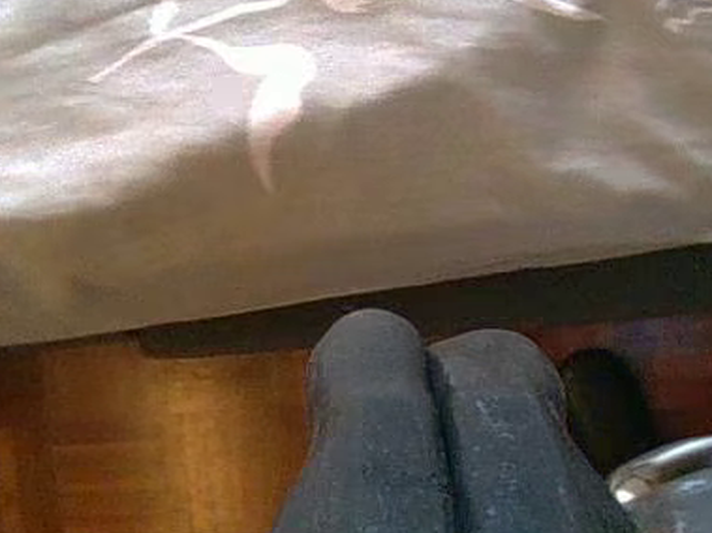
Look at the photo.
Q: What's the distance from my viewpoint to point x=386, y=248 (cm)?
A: 32.6
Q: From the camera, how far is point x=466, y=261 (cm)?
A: 33.5
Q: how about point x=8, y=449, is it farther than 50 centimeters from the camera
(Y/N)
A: Y
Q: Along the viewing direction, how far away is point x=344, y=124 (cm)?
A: 27.7
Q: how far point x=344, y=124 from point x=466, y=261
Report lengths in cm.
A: 9.2
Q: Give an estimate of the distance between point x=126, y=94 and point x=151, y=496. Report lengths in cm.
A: 60.2
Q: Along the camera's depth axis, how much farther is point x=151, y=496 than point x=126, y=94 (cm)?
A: 49.9
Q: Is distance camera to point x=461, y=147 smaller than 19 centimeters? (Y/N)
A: N
